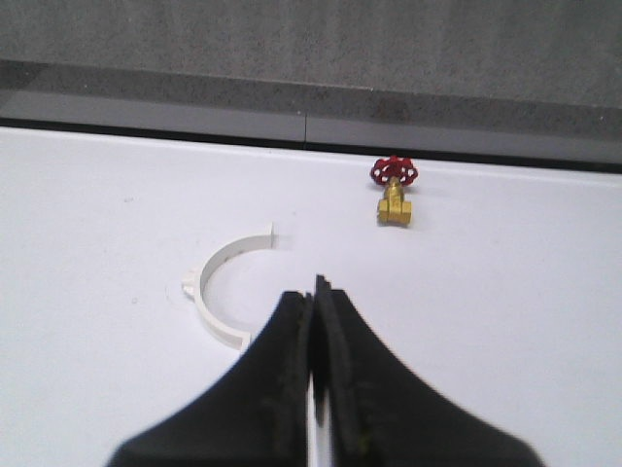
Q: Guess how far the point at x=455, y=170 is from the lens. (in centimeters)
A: 57.8 centimeters
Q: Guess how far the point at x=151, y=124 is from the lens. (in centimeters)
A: 60.3 centimeters
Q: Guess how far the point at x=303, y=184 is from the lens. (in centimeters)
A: 55.2 centimeters
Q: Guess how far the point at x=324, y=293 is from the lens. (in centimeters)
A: 12.5 centimeters
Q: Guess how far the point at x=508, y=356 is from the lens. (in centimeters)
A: 39.8 centimeters
